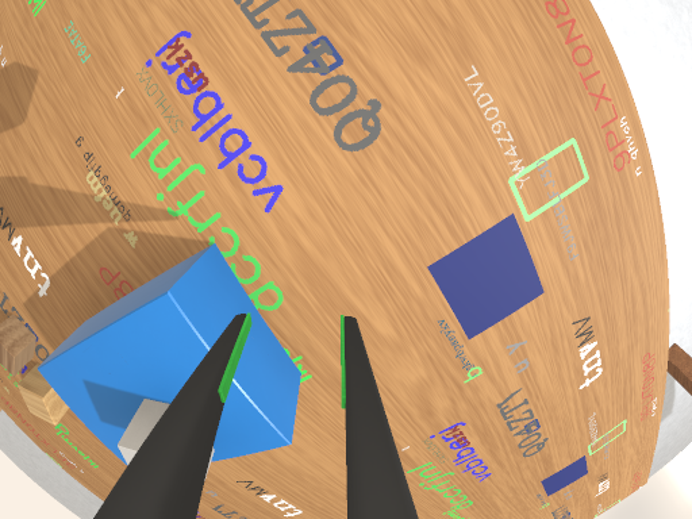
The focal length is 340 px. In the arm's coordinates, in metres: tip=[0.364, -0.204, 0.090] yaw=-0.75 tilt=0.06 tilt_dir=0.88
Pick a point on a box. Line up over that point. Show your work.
Box: at (170, 353)
Spot straight below the gripper: (313, 241)
Error right in the picture ≈ -0.063 m
Error up in the picture ≈ -0.034 m
Picture right, in the arm's axes = (cos(yaw), sin(yaw)) = (cos(-0.75), sin(-0.75)) = (0.732, -0.682)
Picture up, in the arm's axes = (-sin(yaw), cos(yaw)) = (0.682, 0.732)
Move = error right × picture right + error up × picture up = -0.063 × (0.732, -0.682) + (-0.034) × (0.682, 0.732) = (-0.069, 0.018) m
Goal = tip + move = (0.364, -0.204) + (-0.069, 0.018) = (0.295, -0.186) m
Distance to move = √((-0.069)² + 0.018²) = 0.071 m
Already lined up (within 0.02 m)? 0.071 ≥ 0.02, so no
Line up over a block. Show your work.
Block: at (42, 398)
Spot straight below the gripper: (313, 241)
Error right in the picture ≈ -0.239 m
Error up in the picture ≈ -0.128 m
Picture right, in the arm's axes = (cos(yaw), sin(yaw)) = (cos(-0.75), sin(-0.75)) = (0.732, -0.682)
Picture up, in the arm's axes = (-sin(yaw), cos(yaw)) = (0.682, 0.732)
Move = error right × picture right + error up × picture up = -0.239 × (0.732, -0.682) + (-0.128) × (0.682, 0.732) = (-0.262, 0.069) m
Goal = tip + move = (0.364, -0.204) + (-0.262, 0.069) = (0.102, -0.135) m
Distance to move = √((-0.262)² + 0.069²) = 0.271 m
Already lined up (within 0.02 m)? 0.271 ≥ 0.02, so no
